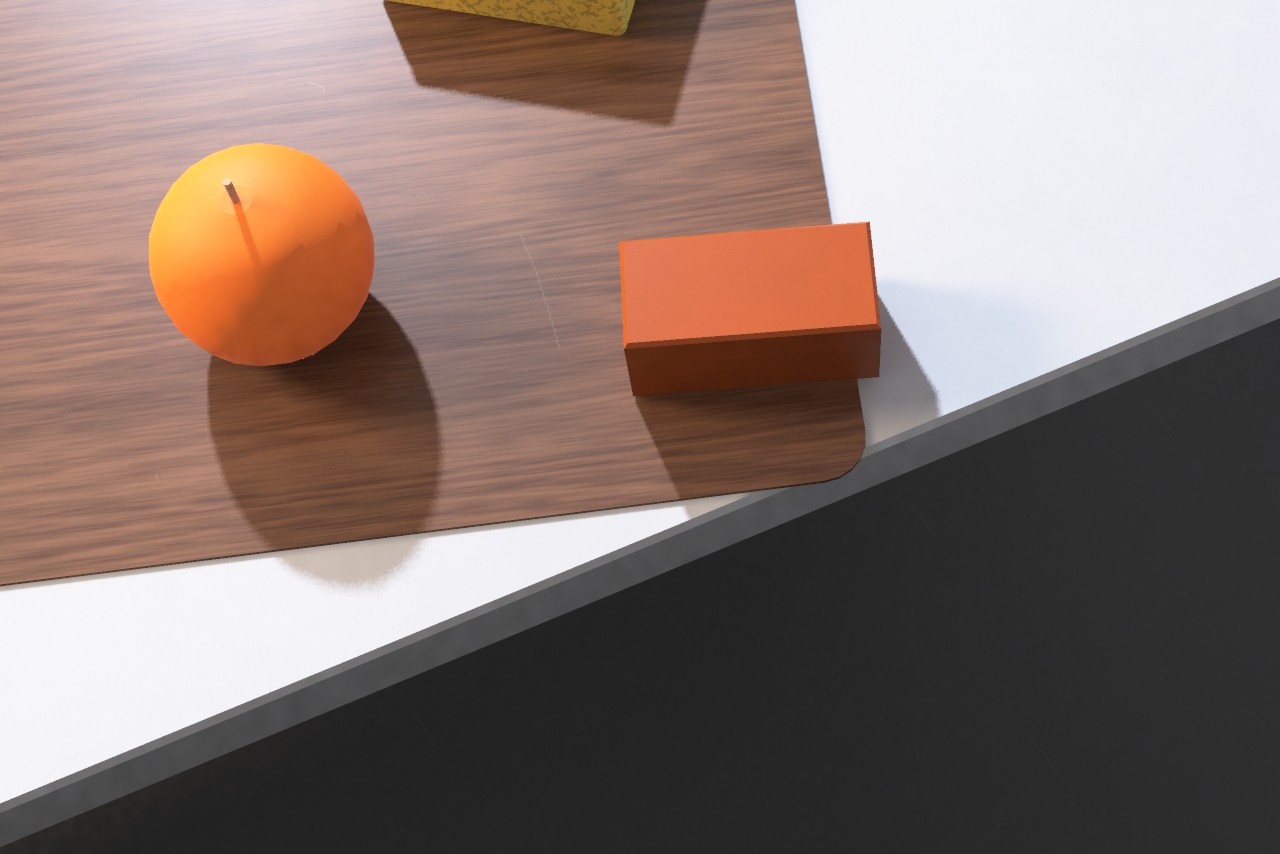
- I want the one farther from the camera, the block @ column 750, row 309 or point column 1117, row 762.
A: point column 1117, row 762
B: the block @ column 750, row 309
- A: point column 1117, row 762
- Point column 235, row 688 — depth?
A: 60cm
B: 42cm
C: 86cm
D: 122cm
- A: 60cm
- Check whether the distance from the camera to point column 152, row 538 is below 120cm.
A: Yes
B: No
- A: Yes
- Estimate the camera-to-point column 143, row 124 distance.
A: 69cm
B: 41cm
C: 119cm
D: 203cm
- A: 69cm
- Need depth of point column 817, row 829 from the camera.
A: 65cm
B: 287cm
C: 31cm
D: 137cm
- D: 137cm
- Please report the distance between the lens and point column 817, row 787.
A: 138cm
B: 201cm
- A: 138cm
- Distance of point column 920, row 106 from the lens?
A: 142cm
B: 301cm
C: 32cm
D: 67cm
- D: 67cm
